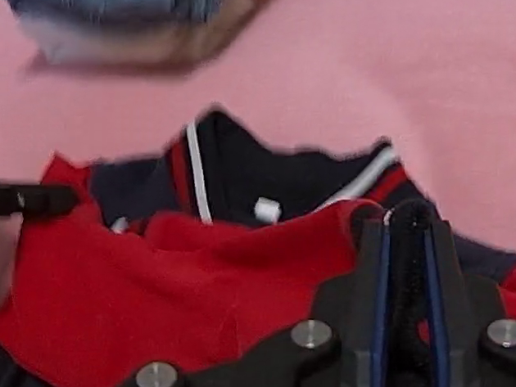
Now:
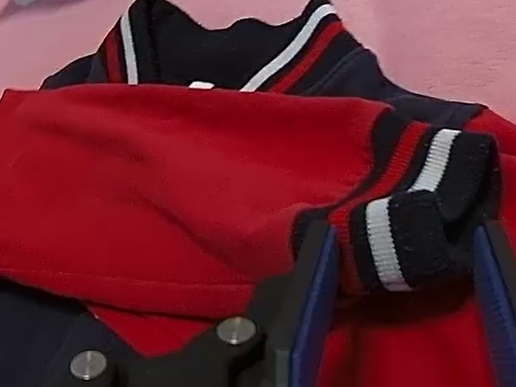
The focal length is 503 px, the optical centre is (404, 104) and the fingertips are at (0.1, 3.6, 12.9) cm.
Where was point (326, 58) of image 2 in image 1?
[391, 198]
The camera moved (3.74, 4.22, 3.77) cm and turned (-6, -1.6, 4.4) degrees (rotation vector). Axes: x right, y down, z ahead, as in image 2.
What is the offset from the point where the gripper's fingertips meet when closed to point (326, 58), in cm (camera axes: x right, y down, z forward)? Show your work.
Same point in image 1: (391, 198)
Lens distortion: small
Corrected for the turn = (391, 198) rotated by (6, 1.6, -4.4) degrees = (410, 145)
Disparity in y = 145 - 58 = 87 px
Pixels from centre = 145 - 104 = 41 px
Depth = (focal length · move down - pixels from centre · move ahead) / disparity = (503 · 4.22 - 41 · 3.77) / 87 = (2122.66 - 154.57) / 87 = 1968.09 / 87 = 22.6 cm
Right of the camera = (x - centre x) · depth / focal length = (326 - 404) · 22.6 / 503 = -3.5 cm
Down from the camera = (y - centre y) · depth / focal length = (58 - 104) · 22.6 / 503 = -2.1 cm
From the fingertips = (right, down, depth) - fingertips = (-3.5, -2.1, 22.6) - (0.1, 3.6, 12.9) = (-3.6, -5.7, 9.7) cm
Is that point where the fingertips would close? no
